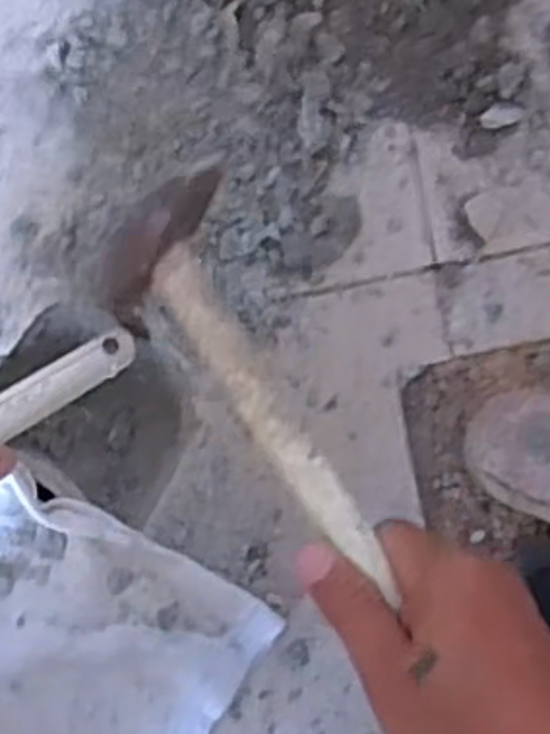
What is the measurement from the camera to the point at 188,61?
0.540 metres

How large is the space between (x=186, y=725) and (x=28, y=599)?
0.341 feet

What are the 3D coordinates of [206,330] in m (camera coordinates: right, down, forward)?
(-0.029, -0.016, 0.465)

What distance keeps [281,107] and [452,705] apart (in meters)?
0.293

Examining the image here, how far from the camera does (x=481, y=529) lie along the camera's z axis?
1.948 feet

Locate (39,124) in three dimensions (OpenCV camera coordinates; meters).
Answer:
(-0.118, -0.122, 0.541)

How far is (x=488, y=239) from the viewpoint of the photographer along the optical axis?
0.576 metres

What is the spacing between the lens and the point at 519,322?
58.0cm

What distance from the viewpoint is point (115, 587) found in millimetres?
558

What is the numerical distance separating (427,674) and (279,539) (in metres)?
0.161

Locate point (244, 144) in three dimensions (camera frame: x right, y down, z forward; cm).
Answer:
(-1.5, -11.2, 55.0)

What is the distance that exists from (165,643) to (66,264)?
198 millimetres

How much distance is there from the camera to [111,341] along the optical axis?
1.796ft

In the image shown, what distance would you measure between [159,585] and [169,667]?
0.040 meters

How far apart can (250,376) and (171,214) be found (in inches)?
2.98

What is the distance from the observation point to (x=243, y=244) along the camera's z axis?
1.817 feet

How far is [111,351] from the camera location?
0.549 meters

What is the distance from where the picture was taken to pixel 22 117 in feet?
1.772
